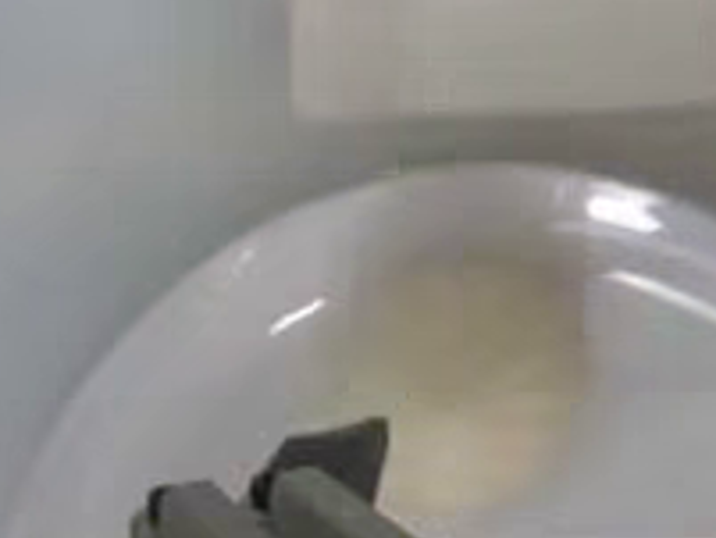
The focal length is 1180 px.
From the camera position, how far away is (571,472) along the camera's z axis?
39.1 centimetres

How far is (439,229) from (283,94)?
7.2cm

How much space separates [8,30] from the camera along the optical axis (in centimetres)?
40.9

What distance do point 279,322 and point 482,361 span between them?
2.62 inches

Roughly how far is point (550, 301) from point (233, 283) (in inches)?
3.98

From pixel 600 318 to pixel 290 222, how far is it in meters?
0.105

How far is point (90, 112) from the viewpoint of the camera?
0.407 meters

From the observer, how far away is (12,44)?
0.409 m

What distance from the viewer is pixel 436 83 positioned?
0.203 meters

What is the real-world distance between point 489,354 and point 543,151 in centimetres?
7.0

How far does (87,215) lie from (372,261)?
0.097 metres

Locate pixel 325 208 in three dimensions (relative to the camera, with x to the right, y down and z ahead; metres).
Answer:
(-0.009, -0.019, 0.377)

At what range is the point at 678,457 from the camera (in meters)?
0.387

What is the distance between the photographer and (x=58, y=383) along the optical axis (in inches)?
16.17

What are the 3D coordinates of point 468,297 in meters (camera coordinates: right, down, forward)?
(0.037, 0.009, 0.386)

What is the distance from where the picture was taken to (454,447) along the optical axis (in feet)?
1.293

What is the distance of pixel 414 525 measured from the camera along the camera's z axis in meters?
0.397

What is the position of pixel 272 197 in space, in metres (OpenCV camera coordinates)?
(-0.027, -0.024, 0.401)
